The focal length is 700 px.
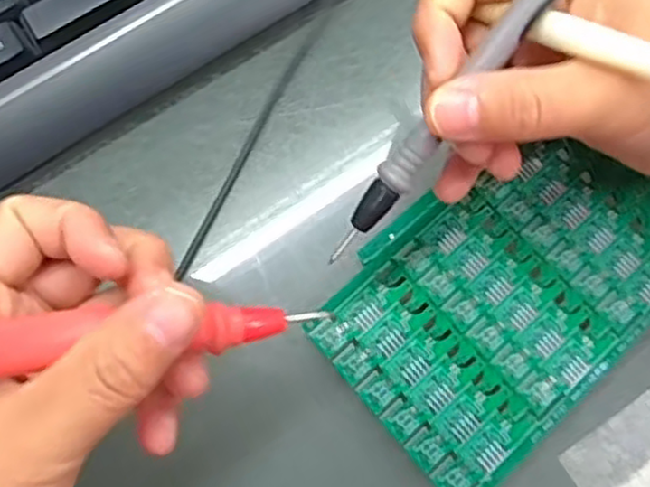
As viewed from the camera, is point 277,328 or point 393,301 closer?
point 277,328

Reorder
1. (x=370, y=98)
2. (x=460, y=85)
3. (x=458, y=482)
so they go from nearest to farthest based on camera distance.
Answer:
(x=460, y=85), (x=458, y=482), (x=370, y=98)

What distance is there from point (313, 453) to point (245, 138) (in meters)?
0.13

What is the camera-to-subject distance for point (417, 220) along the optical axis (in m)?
0.28

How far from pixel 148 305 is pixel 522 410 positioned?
0.15 m

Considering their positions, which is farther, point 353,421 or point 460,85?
point 353,421

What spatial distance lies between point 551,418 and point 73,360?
0.17 metres

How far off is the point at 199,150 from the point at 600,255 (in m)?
0.17

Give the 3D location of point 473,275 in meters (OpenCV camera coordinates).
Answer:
(0.057, 0.011, 0.272)

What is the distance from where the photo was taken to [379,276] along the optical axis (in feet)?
0.90

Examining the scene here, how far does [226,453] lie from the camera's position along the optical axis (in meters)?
0.27

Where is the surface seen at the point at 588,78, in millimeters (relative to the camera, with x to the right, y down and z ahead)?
(78, -49, 200)

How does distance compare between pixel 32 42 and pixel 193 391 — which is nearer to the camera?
pixel 193 391

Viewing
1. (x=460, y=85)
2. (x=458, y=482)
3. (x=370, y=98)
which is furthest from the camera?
(x=370, y=98)

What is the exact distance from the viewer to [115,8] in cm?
28.0

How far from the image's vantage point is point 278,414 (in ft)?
0.90

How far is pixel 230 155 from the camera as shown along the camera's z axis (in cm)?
29.2

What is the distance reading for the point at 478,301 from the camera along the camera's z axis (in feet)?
0.89

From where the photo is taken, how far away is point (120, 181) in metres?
0.29

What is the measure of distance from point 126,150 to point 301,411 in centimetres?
12.9

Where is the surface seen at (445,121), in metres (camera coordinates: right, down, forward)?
(0.035, -0.036, 0.203)

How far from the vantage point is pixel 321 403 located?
274 mm
